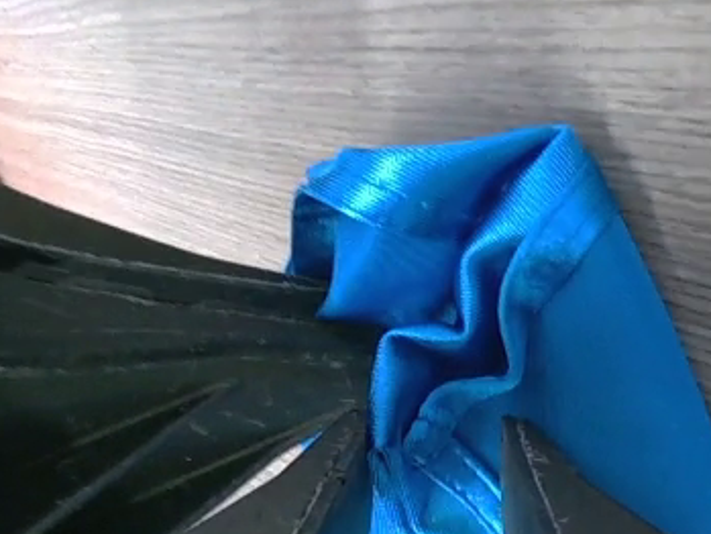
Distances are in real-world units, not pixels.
Distance (the spot at <675, 23>, the spot at <398, 492>):
92 millimeters
the spot at <280, 435> range from camera:
152 millimeters
the spot at <489, 178> depth estimate:
132 millimeters
range delta the spot at <19, 113> minus the spot at <398, 492>:
212 millimeters
